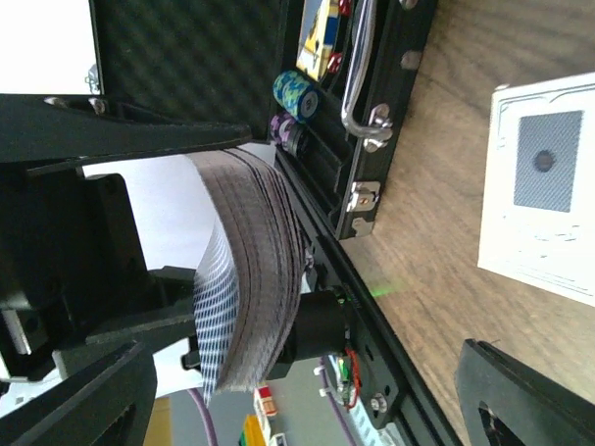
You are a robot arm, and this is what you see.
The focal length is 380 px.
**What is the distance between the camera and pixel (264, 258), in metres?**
0.090

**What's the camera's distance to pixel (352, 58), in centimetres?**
23.9

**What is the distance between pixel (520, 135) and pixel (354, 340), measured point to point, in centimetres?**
24.3

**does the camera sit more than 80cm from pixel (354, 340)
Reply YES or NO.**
NO

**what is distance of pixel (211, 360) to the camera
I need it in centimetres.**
10.4

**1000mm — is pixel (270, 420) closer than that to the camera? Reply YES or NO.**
YES

